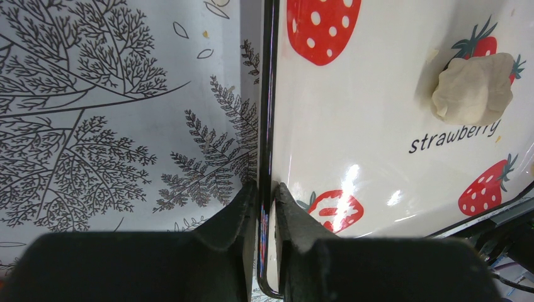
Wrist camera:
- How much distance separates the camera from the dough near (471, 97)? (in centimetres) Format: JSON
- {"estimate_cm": 16.0}
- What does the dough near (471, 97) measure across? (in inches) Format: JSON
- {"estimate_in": 1.8}
